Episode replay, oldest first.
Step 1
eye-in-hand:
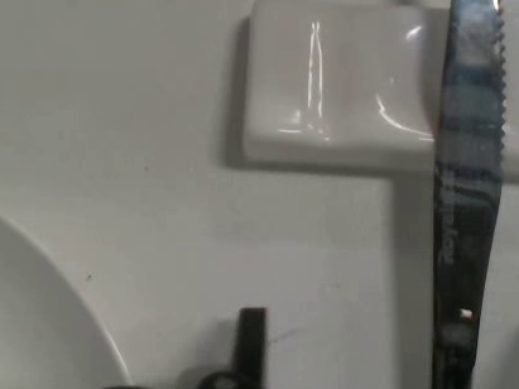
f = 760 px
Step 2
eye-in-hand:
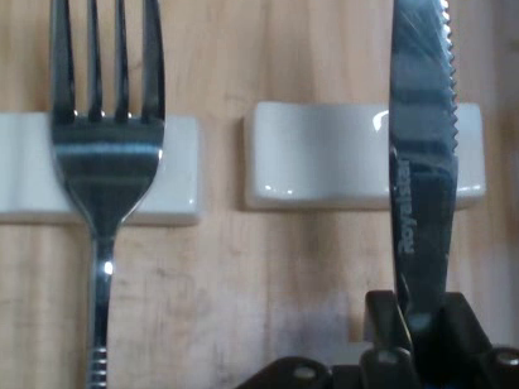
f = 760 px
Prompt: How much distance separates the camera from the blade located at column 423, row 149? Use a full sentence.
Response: The picture puts the blade located at column 423, row 149 at a depth of 0.168 m.

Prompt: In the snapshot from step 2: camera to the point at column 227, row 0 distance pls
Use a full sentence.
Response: The picture puts the point at column 227, row 0 at a depth of 0.258 m.

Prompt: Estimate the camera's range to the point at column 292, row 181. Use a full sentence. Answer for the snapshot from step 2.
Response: The point at column 292, row 181 has a depth from the camera of 0.231 m.

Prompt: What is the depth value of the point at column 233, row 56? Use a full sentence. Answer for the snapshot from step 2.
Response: The point at column 233, row 56 lies at roughly 0.253 m from the camera.

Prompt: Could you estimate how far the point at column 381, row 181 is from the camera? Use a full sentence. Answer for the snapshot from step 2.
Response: In camera coordinates, the point at column 381, row 181 has a depth of 0.232 m.

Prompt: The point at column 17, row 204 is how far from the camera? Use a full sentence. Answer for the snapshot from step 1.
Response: In camera coordinates, the point at column 17, row 204 has a depth of 0.214 m.

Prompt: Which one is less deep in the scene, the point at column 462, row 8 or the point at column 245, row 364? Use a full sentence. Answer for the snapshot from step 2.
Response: Of the point at column 245, row 364 and the point at column 462, row 8, the one nearer the lens is the point at column 245, row 364.

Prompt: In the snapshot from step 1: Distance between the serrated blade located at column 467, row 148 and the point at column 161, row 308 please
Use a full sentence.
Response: The serrated blade located at column 467, row 148 and the point at column 161, row 308 are 0.094 m apart.

